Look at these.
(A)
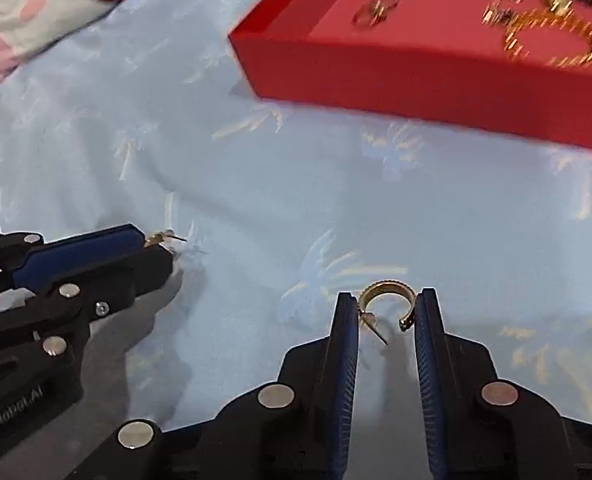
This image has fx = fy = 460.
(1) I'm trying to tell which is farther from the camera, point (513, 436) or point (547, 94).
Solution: Point (547, 94)
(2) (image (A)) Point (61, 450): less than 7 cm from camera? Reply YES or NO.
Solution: NO
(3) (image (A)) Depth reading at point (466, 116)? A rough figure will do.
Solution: 20 cm
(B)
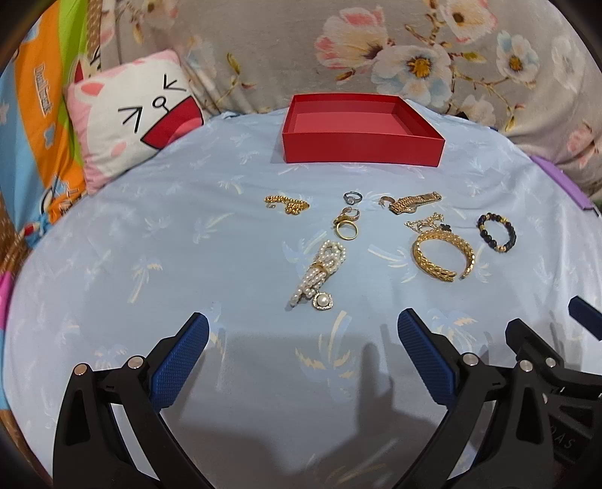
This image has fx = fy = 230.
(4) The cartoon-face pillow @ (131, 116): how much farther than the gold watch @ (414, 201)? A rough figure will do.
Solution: 12 cm
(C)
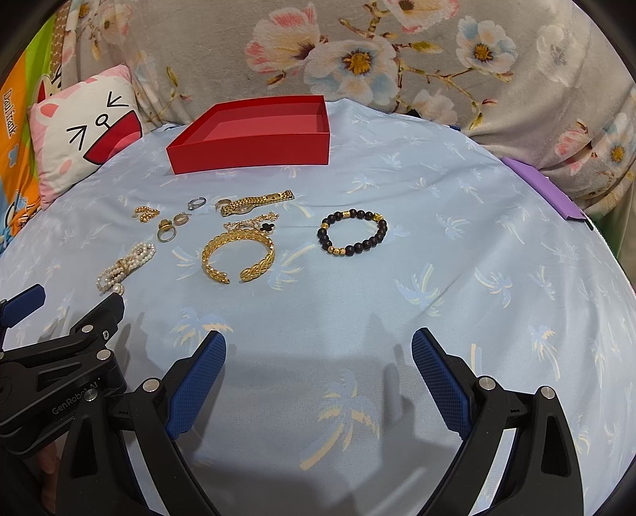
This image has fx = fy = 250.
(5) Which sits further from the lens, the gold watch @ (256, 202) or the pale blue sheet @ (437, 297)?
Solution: The gold watch
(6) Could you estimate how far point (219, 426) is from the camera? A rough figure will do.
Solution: 10 cm
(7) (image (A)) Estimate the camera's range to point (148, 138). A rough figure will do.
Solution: 28 cm
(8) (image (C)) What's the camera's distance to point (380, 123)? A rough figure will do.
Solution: 43 cm
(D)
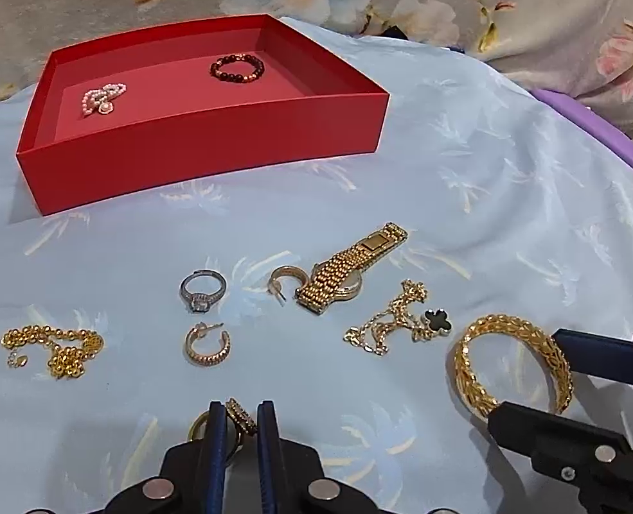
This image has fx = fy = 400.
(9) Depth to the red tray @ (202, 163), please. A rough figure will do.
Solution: 23 cm
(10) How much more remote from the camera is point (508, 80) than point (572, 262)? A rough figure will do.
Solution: 31 cm
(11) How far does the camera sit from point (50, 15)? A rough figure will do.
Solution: 34 cm
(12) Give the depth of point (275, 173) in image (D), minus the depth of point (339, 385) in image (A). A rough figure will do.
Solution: 16 cm
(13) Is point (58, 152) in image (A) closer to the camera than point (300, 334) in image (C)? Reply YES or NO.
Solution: NO
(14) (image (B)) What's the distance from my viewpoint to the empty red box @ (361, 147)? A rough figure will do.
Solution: 30 cm
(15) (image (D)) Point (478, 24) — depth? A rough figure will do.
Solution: 54 cm
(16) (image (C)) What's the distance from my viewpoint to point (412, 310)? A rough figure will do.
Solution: 16 cm
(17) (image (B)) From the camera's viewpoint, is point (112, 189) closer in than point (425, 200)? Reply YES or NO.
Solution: NO
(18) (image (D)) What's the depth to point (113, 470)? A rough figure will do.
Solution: 10 cm
